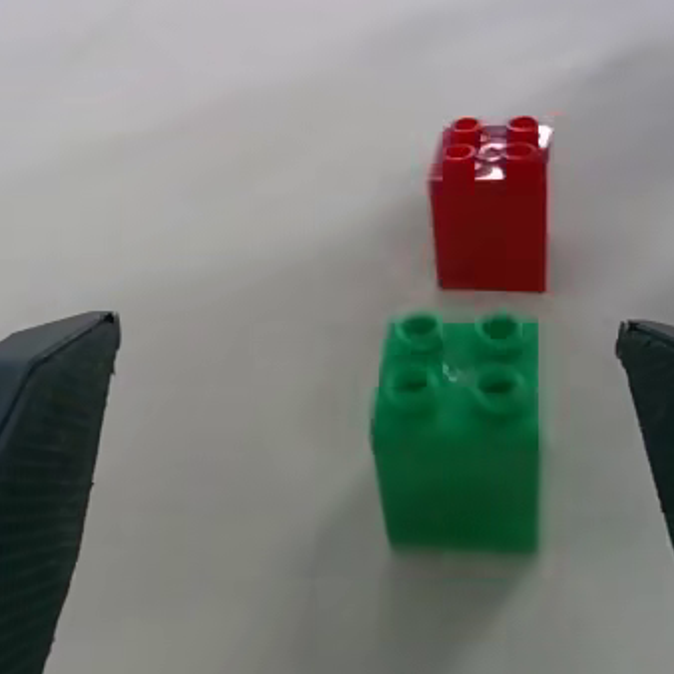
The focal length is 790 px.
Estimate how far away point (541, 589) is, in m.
0.161
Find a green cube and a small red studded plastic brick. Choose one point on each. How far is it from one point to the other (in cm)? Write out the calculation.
Green cube: pixel (455, 409), depth ≈ 15.4 cm
Small red studded plastic brick: pixel (489, 202), depth ≈ 22.6 cm
Gap across the image ≈ 5.4 cm
Depth gap = 22.6 - 15.4 = 7.2 cm
Total distance = √(gap across the image² + depth gap²) = √(5.4² + 7.2²) = 9.0 cm
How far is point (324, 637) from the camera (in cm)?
15.9
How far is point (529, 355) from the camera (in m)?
0.162
